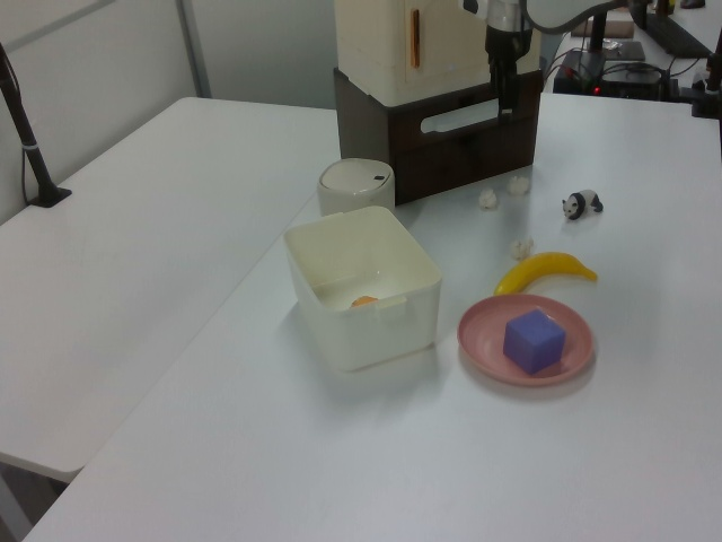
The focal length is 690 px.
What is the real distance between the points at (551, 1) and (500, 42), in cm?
18.8
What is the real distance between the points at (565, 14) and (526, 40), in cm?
18.2
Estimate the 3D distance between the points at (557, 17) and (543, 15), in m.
0.020
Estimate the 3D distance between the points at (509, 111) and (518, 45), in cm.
11.5
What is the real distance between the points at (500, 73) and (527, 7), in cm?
21.5
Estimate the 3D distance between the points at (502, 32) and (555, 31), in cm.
15.9
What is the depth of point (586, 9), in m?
0.925
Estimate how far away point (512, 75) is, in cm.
113.0
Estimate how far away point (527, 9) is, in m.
0.956
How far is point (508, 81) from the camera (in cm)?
112.8
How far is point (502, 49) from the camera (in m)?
1.120
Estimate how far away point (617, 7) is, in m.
0.912
